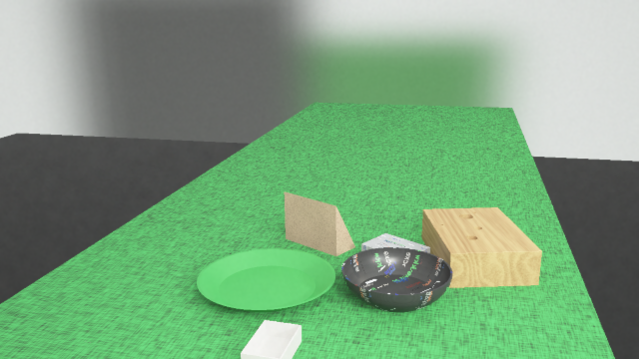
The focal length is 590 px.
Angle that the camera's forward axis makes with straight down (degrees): 73
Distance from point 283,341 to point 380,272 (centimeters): 19.6
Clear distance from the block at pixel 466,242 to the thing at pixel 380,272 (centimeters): 0.7
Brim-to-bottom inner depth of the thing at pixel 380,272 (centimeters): 3.1
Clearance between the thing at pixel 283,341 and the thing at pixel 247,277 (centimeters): 2.4
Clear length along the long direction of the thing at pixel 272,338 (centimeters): 6.4
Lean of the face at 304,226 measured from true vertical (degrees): 0
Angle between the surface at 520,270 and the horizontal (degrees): 90
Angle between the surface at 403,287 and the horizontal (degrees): 0
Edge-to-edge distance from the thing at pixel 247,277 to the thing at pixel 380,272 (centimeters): 1.4
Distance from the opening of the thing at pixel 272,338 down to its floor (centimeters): 1.8
